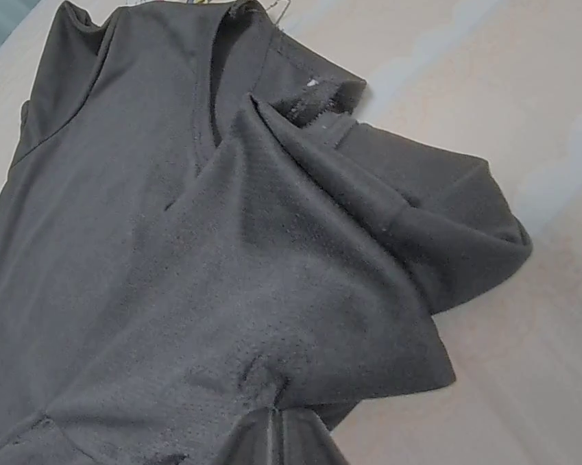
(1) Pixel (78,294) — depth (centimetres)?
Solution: 17.1
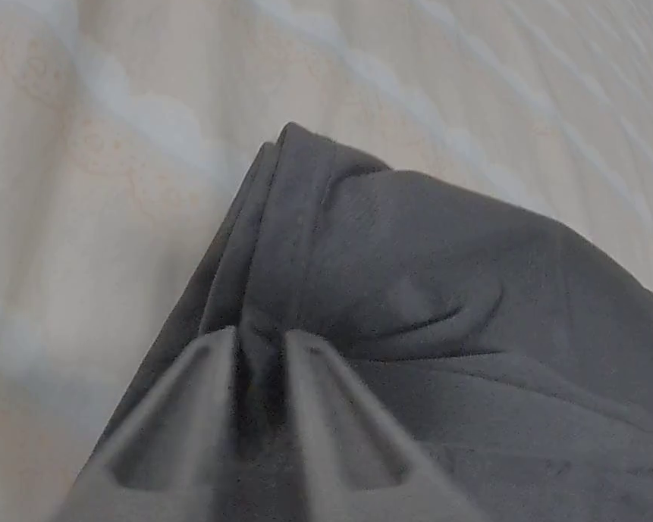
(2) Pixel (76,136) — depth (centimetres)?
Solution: 9.5
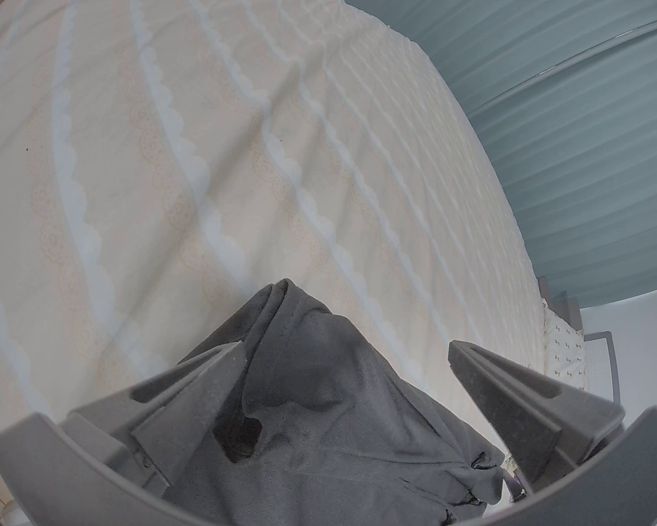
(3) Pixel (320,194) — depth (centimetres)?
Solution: 18.9
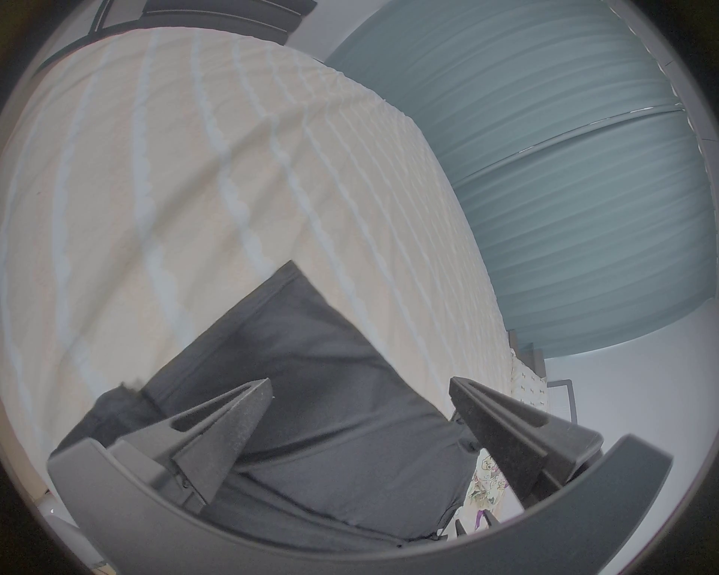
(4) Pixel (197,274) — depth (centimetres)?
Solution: 11.6
